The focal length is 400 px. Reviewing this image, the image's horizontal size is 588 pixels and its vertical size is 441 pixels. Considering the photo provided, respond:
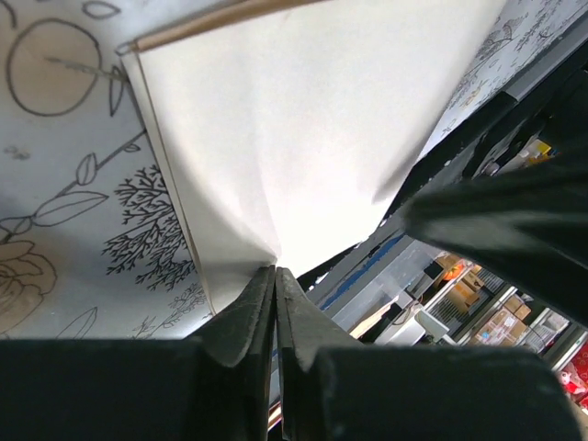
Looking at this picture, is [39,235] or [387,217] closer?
[39,235]

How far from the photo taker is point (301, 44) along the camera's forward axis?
0.076 meters

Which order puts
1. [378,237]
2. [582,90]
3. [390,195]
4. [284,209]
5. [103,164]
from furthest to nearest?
[582,90], [378,237], [390,195], [284,209], [103,164]

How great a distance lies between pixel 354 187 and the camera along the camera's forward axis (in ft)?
0.507

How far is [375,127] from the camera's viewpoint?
0.129 meters

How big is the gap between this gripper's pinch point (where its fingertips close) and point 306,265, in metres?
0.033

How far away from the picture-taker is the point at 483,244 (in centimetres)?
13.7

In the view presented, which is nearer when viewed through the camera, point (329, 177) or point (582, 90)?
point (329, 177)

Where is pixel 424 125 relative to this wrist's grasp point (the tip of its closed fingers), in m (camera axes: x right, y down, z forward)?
(0.062, -0.059, 0.014)

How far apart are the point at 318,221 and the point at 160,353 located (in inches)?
4.78

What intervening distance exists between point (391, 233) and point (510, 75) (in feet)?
0.389

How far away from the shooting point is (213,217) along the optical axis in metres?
0.097

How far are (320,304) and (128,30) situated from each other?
0.763ft

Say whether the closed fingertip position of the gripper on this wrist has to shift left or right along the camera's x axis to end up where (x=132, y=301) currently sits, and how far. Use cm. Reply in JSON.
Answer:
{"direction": "left", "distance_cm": 3.3}

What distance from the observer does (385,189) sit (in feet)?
0.612

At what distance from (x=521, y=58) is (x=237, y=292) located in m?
0.177

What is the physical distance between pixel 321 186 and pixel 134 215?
69mm

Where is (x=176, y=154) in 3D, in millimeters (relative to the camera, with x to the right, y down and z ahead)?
(-22, -12, 73)

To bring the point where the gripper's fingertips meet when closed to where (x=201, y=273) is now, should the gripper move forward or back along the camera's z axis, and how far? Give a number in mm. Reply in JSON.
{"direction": "back", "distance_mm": 34}

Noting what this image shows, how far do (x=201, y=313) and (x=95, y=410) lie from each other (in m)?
0.110

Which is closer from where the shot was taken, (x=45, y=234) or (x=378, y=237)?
(x=45, y=234)

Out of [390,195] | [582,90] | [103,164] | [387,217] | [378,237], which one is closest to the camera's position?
[103,164]

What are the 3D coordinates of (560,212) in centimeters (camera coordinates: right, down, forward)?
(7.5, -0.2, 11.3)

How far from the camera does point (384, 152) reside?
152mm

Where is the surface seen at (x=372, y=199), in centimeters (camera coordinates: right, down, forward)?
(3.6, -1.0, 18.3)

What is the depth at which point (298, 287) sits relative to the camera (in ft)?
0.388

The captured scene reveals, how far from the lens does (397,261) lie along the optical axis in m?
0.362
